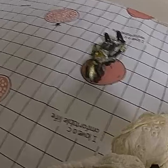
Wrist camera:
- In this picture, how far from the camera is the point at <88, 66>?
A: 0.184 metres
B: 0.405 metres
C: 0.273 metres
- C
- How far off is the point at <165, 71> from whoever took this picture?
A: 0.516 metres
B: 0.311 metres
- B
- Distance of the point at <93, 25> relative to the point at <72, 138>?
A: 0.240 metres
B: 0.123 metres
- A
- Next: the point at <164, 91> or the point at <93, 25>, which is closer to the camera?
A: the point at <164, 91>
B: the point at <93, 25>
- A
